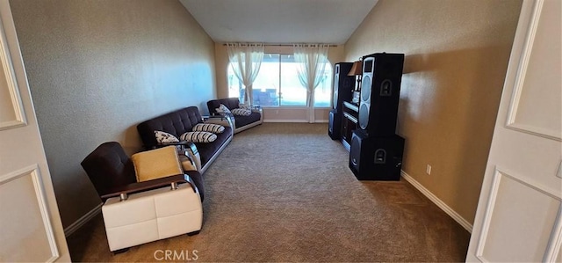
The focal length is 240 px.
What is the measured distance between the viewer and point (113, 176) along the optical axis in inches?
71.8

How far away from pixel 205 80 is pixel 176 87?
178cm

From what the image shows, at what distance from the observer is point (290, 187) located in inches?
113

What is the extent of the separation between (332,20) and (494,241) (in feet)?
15.5

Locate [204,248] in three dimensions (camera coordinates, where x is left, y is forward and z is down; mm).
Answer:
(600, 1853, 912)

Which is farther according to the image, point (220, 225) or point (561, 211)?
point (220, 225)

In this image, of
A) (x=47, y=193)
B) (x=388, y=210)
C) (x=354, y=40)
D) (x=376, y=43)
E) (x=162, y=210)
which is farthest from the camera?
(x=354, y=40)

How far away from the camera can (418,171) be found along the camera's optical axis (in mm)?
2865

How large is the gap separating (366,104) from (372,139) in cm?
47

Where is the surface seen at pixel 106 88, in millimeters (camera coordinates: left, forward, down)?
(1784, 2428, -440)

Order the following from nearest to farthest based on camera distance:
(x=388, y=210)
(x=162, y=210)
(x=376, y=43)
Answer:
(x=162, y=210), (x=388, y=210), (x=376, y=43)

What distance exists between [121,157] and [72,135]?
46 centimetres

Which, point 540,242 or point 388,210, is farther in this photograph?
point 388,210

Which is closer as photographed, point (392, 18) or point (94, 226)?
point (94, 226)

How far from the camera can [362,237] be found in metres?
1.98

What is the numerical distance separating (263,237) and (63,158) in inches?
71.1

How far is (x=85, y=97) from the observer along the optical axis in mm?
2174

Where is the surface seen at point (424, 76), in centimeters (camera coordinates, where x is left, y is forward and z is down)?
(-169, 279, -64)

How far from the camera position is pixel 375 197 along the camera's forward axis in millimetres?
2635

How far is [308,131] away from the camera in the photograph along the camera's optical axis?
5945mm

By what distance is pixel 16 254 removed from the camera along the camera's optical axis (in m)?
1.32

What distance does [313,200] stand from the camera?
2559mm

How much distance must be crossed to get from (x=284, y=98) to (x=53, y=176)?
583 centimetres
